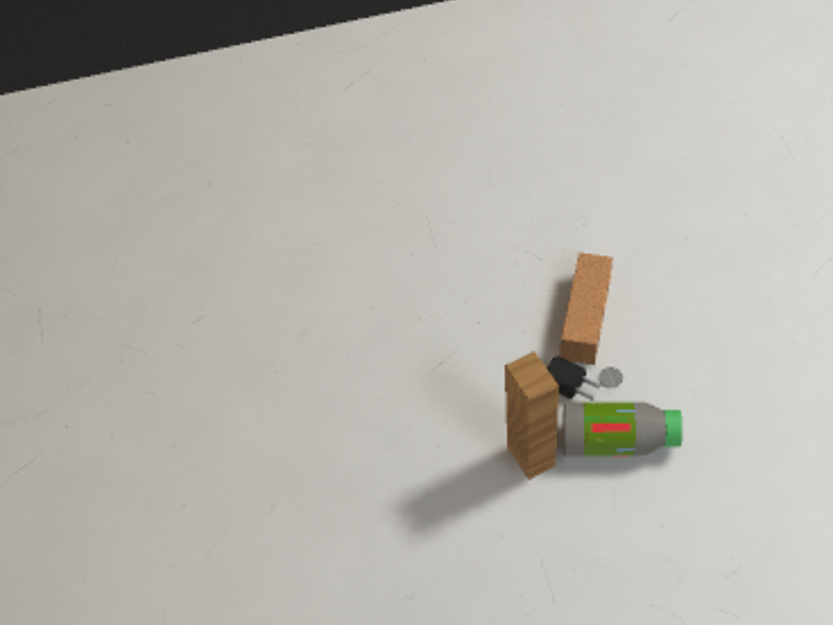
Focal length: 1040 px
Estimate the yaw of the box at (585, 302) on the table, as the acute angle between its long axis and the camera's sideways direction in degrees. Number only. 76
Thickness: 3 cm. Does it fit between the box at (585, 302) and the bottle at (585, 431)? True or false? true
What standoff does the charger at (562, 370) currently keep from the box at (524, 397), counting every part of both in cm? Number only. 4
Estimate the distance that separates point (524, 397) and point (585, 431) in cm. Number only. 10
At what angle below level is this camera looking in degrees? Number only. 54
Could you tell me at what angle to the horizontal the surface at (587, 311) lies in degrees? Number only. 1
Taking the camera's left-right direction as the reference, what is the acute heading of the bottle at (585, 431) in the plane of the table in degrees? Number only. 3
